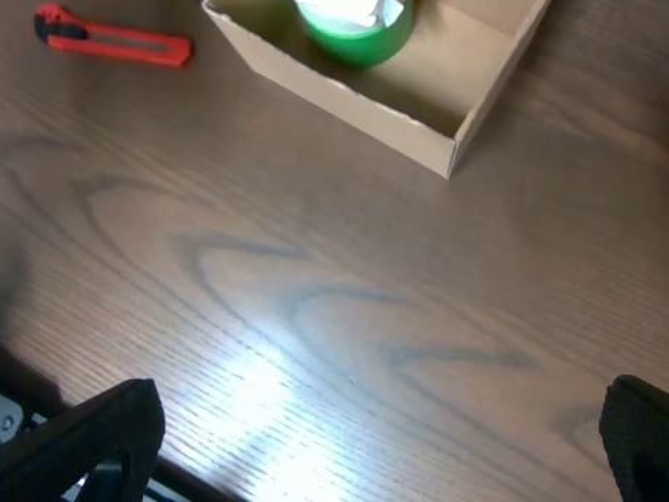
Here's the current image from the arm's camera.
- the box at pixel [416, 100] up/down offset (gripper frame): 19 mm up
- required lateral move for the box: right
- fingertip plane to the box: 323 mm
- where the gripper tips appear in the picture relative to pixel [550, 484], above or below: above
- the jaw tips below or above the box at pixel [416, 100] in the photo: below
